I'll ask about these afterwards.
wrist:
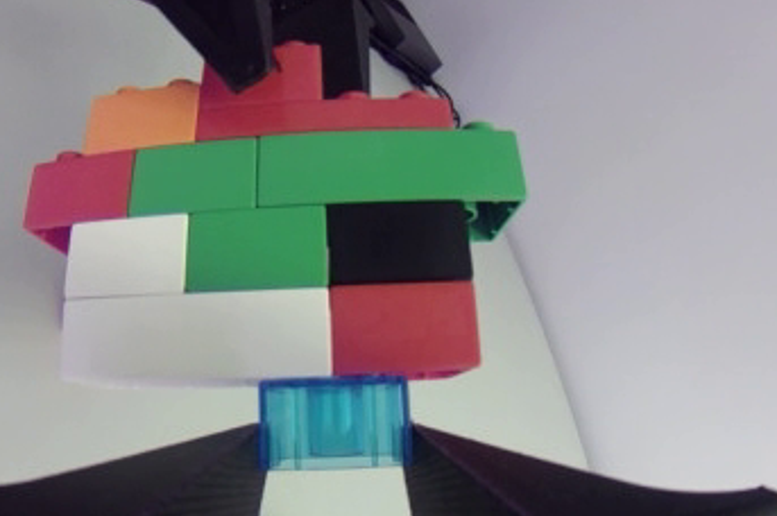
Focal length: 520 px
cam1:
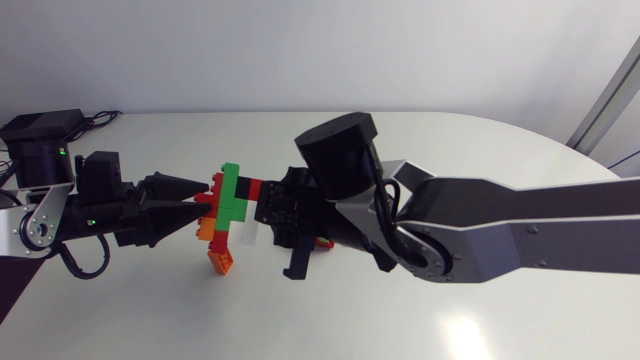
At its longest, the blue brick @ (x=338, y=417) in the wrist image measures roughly 3.1cm.
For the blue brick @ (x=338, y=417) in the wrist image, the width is 1.9cm.
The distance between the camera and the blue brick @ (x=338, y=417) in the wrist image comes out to 10.4cm.
